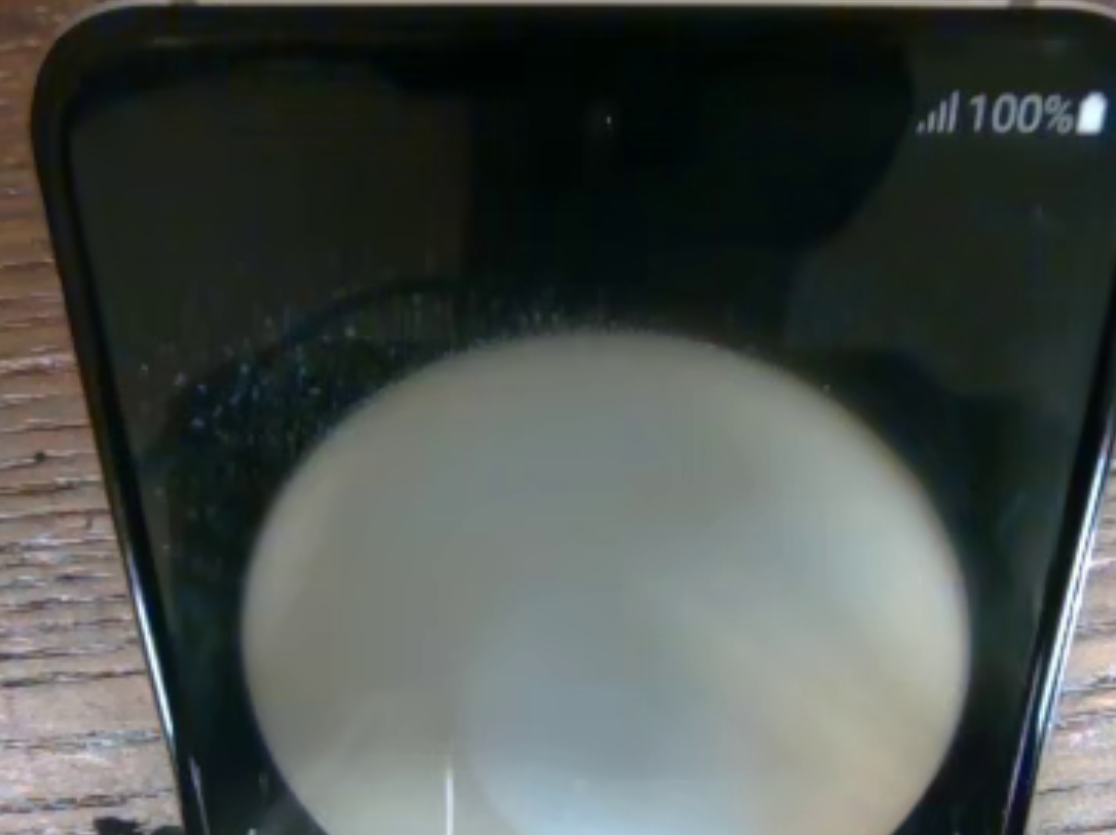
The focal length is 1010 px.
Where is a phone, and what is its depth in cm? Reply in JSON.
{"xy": [571, 223], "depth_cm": 6.1}
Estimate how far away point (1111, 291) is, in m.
0.06
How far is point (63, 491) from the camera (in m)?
0.08
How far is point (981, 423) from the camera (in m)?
0.07
